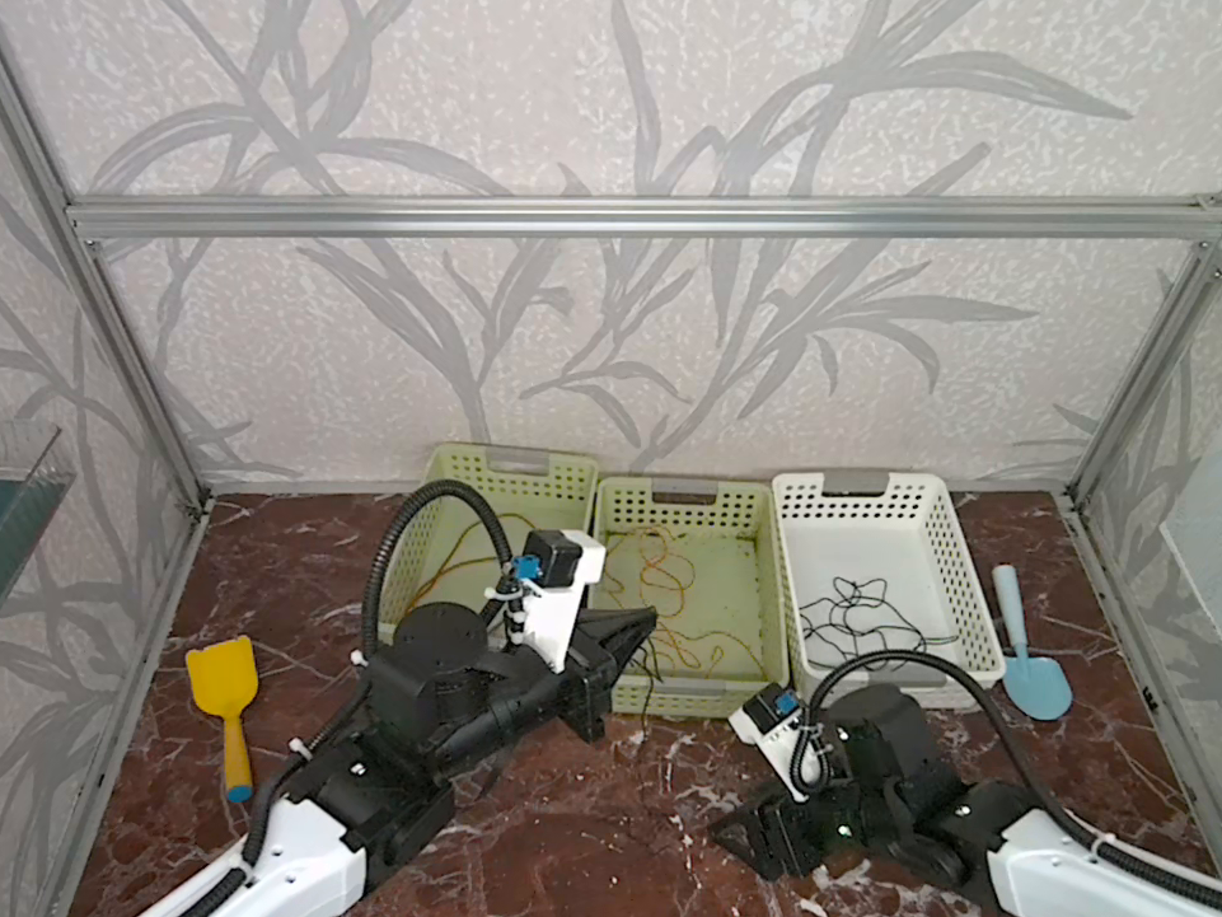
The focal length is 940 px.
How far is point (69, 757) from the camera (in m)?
1.014
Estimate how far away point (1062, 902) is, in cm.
57.2
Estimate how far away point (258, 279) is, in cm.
103.8
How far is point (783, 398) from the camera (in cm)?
118.0
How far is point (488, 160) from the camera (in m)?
0.941
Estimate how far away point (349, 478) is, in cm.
127.8
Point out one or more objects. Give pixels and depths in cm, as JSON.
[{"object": "yellow plastic scoop", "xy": [225, 674], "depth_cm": 104.2}]
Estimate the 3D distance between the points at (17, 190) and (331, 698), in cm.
59.4
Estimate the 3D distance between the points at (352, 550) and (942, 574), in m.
0.725
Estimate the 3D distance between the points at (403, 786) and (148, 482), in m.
0.809
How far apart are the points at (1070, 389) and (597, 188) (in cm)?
64.7
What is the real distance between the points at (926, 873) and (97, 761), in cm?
87.7
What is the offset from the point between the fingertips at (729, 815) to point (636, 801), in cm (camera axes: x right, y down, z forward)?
-8.0, 1.3, 10.5
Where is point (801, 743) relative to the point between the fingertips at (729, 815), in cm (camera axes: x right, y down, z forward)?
4.5, -8.3, -9.4
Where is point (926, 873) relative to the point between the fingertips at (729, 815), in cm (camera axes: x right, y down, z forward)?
10.7, -1.4, -20.4
